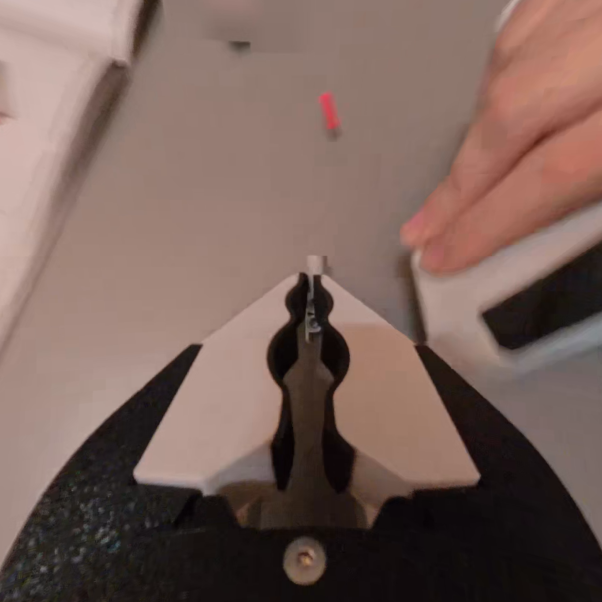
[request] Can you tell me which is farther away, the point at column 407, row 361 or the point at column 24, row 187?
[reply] the point at column 24, row 187
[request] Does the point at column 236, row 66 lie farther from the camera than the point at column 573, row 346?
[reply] yes
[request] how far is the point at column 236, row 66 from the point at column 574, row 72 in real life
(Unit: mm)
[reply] 167 millimetres
